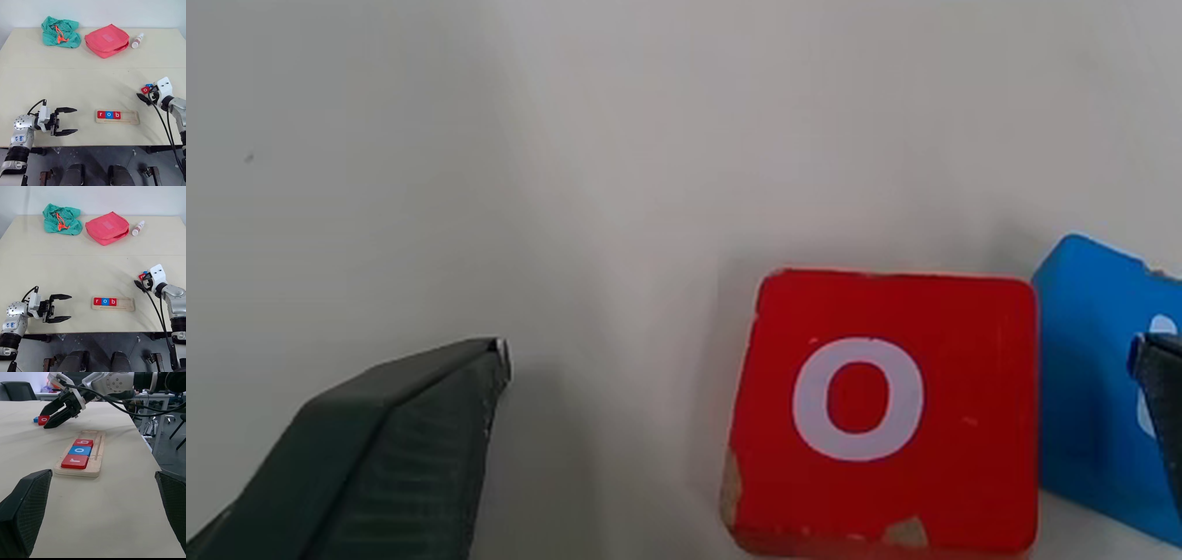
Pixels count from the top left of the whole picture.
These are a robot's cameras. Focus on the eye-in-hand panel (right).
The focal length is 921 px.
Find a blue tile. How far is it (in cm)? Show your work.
Pixel: (1122, 417)
Opposite edges: (1073, 503), (1175, 278)
Size in the image = sqrt((1175 - 1073)**2 + (503 - 278)**2) = 247 px
Real size ~ 3.0 cm
Depth = focal length * real size / size in the image = 921 * 3.0 / 247 = 11.2 cm
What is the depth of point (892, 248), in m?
0.122
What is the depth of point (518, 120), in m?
0.121
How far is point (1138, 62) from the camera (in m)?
0.141
